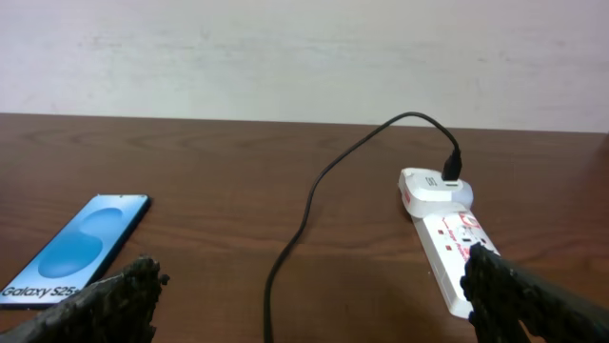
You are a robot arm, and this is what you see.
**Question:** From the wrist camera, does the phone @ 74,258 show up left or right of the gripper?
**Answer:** The answer is left.

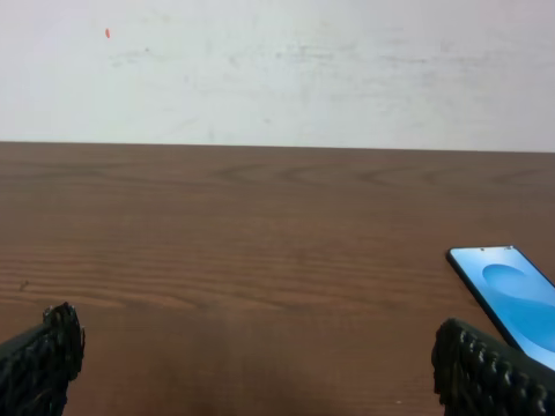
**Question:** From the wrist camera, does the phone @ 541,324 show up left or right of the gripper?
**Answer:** The answer is right.

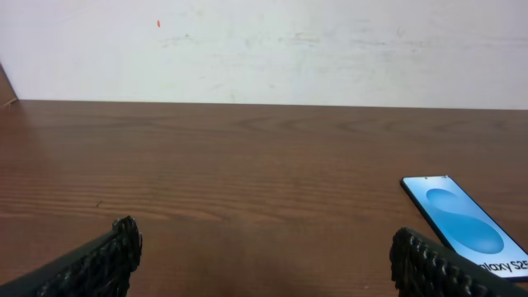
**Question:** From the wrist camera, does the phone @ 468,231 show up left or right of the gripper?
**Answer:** The answer is right.

